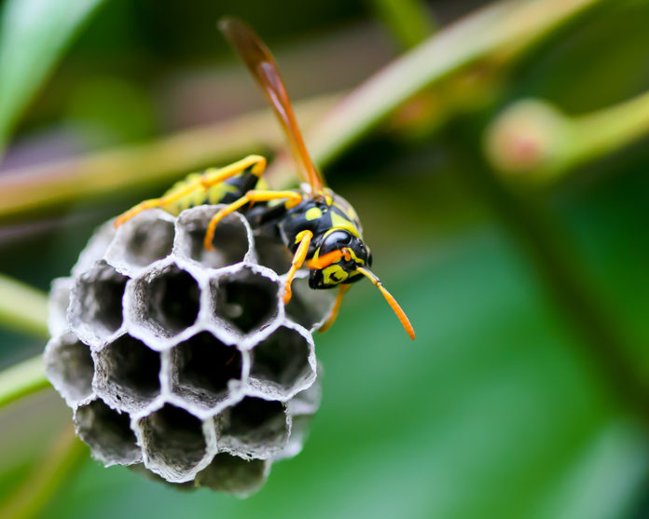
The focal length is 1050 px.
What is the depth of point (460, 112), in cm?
9.6
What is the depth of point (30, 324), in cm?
7.3
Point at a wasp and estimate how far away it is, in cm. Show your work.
Position in the image: (283, 211)
Opposite edges: (221, 20), (411, 336)
Apparent span = sqrt((411 - 221)^2 + (336 - 20)^2) = 369 px
Actual span: about 2.5 cm
Depth = focal length * actual span / apparent span = 1050 * 2.5 / 369 = 7.1 cm
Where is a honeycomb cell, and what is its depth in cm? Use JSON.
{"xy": [97, 304], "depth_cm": 6.7}
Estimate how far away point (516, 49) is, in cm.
9.0
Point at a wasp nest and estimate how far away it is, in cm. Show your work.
Position in the image: (187, 348)
Opposite edges: (92, 237), (277, 457)
Apparent span = sqrt((277 - 92)^2 + (457 - 237)^2) = 287 px
Actual span: about 1.8 cm
Depth = focal length * actual span / apparent span = 1050 * 1.8 / 287 = 6.6 cm
